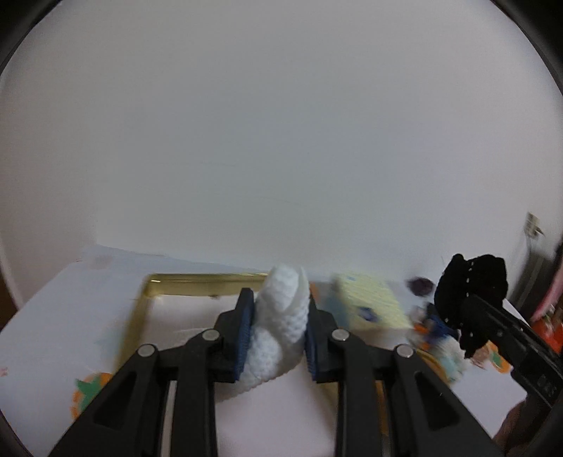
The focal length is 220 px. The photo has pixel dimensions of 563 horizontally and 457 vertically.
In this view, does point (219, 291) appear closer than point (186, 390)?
No

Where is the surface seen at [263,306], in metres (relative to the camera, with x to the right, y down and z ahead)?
(-0.007, 0.032, 0.101)

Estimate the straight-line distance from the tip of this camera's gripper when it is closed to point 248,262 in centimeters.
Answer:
28.0

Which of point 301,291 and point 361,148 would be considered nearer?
point 301,291

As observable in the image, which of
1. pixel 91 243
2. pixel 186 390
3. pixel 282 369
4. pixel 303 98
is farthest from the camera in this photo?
pixel 91 243

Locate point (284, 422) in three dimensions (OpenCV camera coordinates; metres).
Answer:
(0.008, 0.171, 0.149)

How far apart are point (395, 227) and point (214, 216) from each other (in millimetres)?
345

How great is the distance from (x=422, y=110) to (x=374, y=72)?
4.54 inches

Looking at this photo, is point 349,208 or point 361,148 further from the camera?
point 349,208

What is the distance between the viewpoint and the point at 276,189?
348 millimetres

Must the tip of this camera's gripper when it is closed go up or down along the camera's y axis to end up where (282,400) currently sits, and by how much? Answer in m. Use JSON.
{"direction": "down", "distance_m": 0.125}

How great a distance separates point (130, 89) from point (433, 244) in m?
0.701

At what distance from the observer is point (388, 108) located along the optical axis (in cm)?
28.3

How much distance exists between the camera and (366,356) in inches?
2.49

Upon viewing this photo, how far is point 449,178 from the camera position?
0.334 m

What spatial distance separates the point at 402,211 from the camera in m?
0.368

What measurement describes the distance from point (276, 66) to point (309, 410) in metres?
0.451

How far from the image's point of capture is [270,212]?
0.365 meters

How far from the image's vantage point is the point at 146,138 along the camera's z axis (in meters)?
0.295

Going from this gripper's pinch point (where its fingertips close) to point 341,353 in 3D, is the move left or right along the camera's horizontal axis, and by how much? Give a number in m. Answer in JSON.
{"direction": "right", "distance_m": 0.024}

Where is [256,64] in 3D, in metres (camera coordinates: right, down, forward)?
(-0.032, -0.274, 0.254)

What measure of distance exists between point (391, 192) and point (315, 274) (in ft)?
0.709

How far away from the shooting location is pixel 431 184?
0.342 meters

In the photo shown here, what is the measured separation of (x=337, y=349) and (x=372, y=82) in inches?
15.22

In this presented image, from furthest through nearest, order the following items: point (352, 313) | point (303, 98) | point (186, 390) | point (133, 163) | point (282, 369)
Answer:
point (133, 163) → point (303, 98) → point (352, 313) → point (282, 369) → point (186, 390)

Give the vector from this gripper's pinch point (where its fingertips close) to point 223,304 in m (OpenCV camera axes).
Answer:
(-0.073, 0.055, 0.156)

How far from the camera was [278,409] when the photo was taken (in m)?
0.161
